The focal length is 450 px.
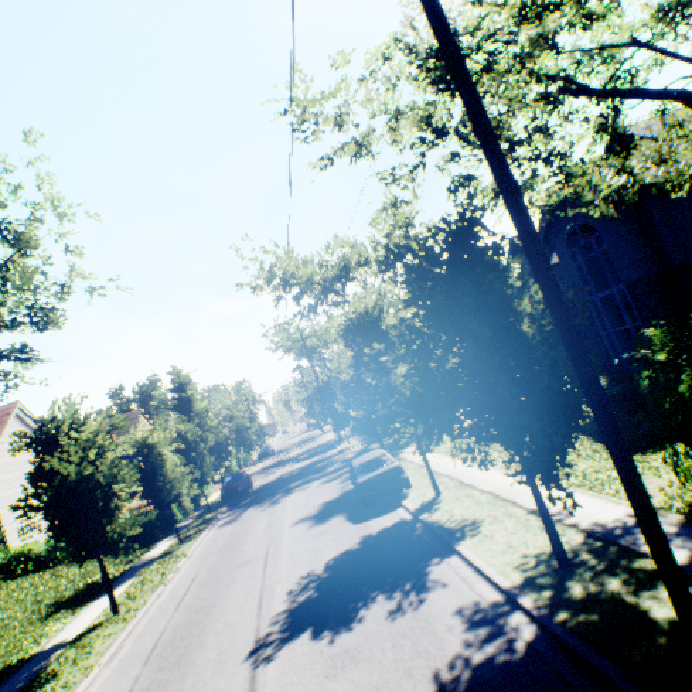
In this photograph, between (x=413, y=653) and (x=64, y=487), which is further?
(x=64, y=487)

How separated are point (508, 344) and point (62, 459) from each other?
13.8m

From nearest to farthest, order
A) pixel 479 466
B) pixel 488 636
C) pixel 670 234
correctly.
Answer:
pixel 488 636 < pixel 479 466 < pixel 670 234

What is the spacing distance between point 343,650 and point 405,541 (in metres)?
4.58

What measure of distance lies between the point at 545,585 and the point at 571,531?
2.02 metres

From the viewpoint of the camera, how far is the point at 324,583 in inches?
423

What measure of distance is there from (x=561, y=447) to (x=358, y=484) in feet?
32.1

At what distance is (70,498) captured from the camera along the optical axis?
12.8 meters

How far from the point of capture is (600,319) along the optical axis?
2320cm

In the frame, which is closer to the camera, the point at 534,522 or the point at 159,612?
the point at 534,522

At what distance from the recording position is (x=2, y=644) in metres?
13.8

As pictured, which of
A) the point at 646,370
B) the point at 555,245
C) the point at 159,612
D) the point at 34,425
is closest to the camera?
the point at 646,370

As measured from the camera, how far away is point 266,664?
7883 millimetres

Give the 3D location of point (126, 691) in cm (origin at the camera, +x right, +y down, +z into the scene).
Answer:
(-448, 705, 855)

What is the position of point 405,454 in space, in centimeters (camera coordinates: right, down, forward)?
(313, 594, 2451)

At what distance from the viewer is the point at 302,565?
12.6m

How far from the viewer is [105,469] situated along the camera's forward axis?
43.5 feet

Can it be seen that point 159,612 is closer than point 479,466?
No

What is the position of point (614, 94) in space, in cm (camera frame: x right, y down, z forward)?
(671, -631, 1235)

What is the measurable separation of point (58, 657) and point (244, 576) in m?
5.25

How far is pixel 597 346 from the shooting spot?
900 inches

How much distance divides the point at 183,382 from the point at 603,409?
51.3 meters

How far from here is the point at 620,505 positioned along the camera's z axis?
375 inches
